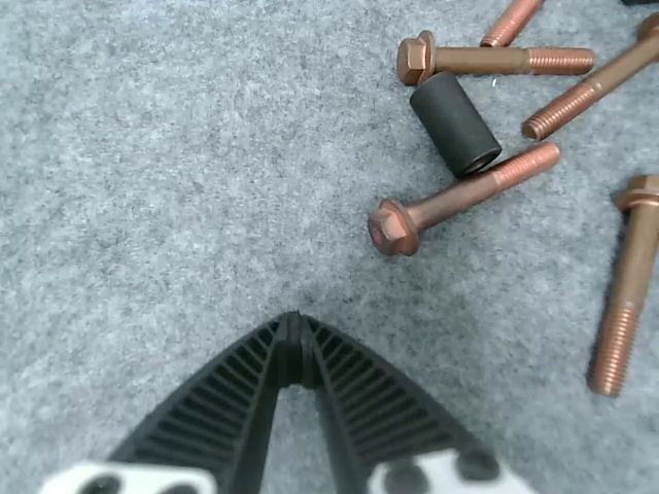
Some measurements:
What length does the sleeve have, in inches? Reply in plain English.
Roughly 1.4 inches.

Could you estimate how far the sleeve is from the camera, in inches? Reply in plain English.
Somewhere near 6.3 inches.

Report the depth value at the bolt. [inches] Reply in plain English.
Close to 6.2 inches.

